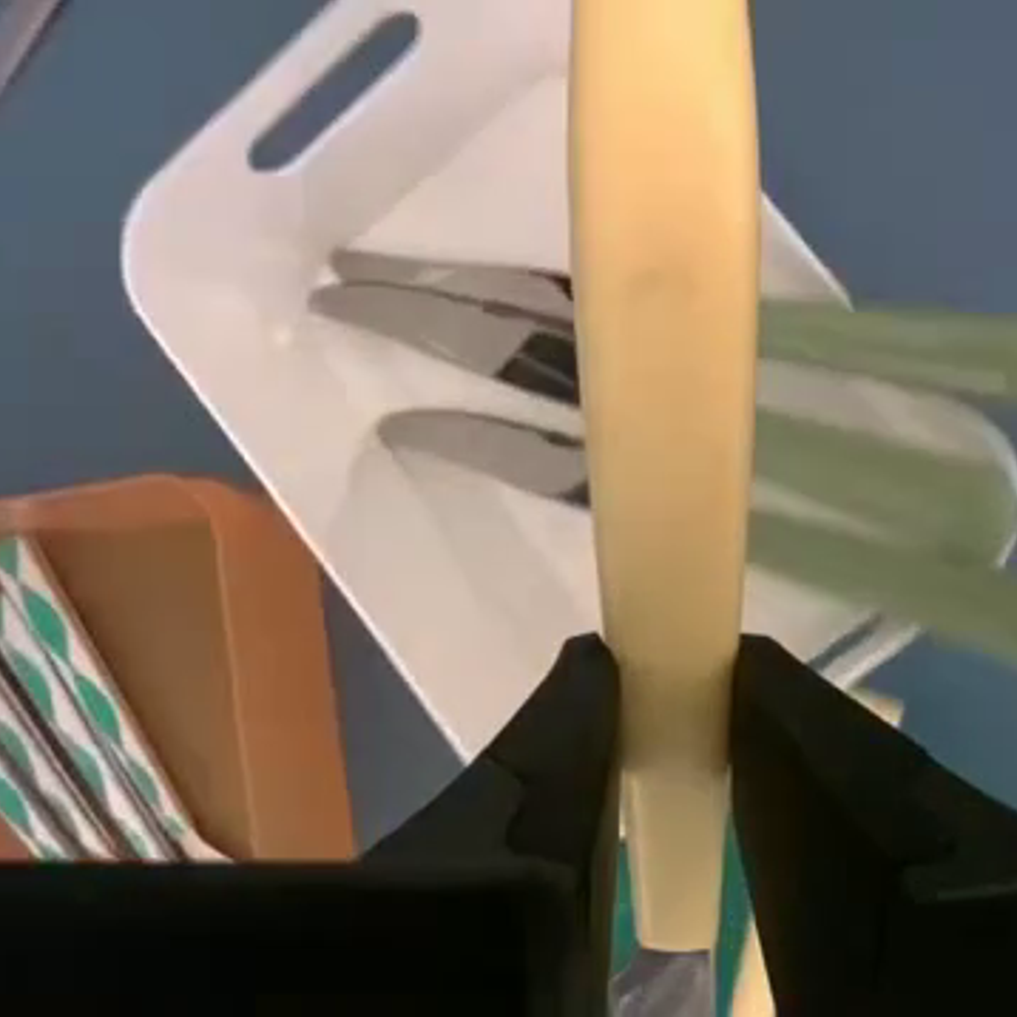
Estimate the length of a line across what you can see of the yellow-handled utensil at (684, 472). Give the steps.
Real span: about 1.7 cm
Edges: (590, 475), (752, 471)
Span in the image = sqrt((752 - 590)^2 + (475 - 471)^2) = 162 px
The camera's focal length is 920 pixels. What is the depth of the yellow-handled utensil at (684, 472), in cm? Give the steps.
Distance from the camera = focal length * real span / span in the image = 920 * 1.7 / 162 = 9.7 cm
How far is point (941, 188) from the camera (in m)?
0.270
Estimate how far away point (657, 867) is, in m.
0.114
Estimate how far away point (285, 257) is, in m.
0.276
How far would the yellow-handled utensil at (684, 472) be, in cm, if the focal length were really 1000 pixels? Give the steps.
Distance from the camera = focal length * real span / span in the image = 1000 * 1.7 / 162 = 10.5 cm
